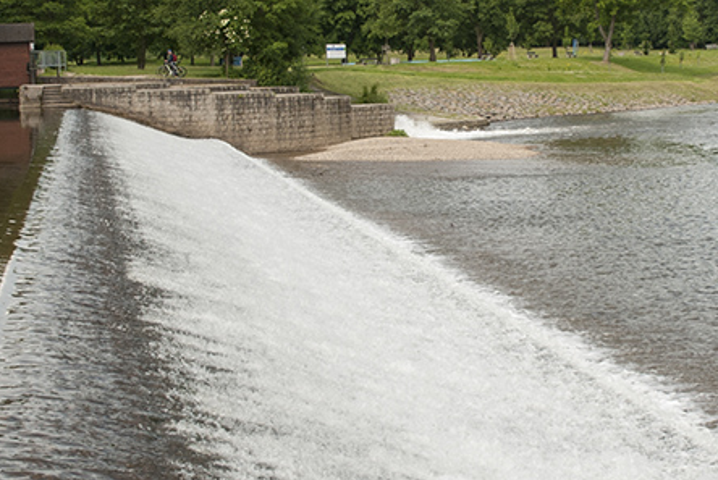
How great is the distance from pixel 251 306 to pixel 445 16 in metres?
59.4

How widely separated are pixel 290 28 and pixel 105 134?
2504 cm

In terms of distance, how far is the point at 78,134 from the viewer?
24098 mm

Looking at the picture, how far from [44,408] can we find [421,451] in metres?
2.60

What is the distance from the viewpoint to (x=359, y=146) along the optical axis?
34.9 m

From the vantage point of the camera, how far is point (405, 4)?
6703cm

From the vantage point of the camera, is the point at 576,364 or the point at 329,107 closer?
the point at 576,364

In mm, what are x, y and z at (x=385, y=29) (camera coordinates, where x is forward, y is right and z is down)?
(66492, 1754, -13540)

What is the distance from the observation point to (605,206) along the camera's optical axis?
833 inches

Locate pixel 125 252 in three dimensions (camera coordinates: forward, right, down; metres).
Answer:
(11.37, -2.41, 0.12)

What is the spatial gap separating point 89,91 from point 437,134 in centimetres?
1300

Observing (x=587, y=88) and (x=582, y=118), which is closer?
(x=582, y=118)

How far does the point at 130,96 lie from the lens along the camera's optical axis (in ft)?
115

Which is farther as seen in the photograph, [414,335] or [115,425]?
[414,335]

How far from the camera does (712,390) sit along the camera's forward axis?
9857 mm

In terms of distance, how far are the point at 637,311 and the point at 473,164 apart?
1715 cm

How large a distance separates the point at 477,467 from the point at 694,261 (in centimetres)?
914

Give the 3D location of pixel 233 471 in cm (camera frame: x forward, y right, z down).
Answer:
(634, -71, 135)

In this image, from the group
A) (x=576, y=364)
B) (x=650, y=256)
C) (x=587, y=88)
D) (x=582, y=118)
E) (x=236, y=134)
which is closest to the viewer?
(x=576, y=364)

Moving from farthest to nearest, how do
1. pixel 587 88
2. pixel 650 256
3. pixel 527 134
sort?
pixel 587 88 → pixel 527 134 → pixel 650 256

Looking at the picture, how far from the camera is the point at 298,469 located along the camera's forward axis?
6.68m

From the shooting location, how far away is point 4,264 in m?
10.6

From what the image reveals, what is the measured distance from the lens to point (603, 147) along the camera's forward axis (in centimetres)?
3373
